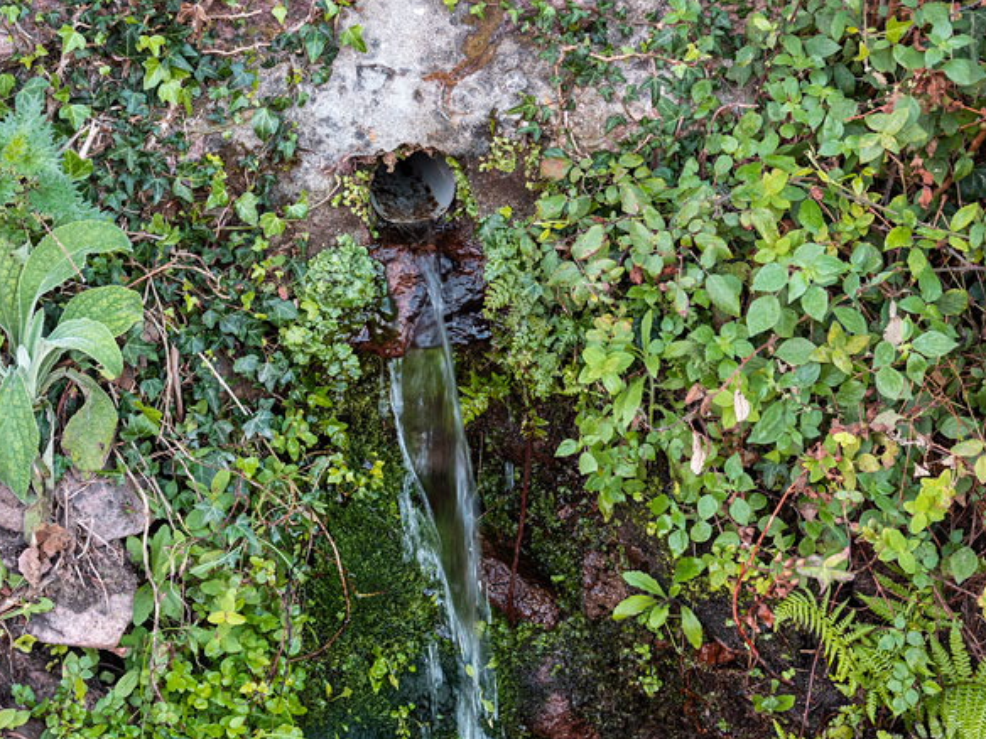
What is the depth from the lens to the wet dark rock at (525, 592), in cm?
370.3
